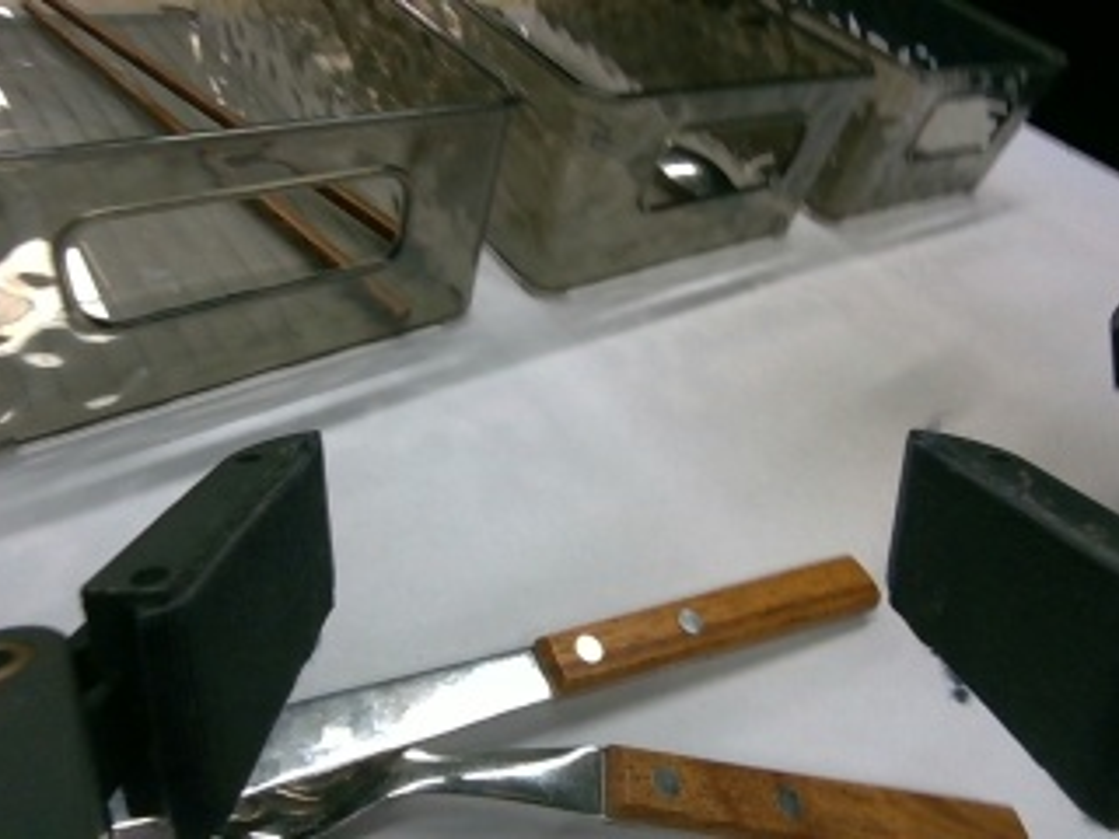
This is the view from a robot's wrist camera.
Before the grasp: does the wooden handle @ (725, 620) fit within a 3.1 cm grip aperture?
Yep.
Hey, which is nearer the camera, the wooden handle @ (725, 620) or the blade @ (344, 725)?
The blade.
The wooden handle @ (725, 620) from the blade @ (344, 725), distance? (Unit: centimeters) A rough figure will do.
9 cm.
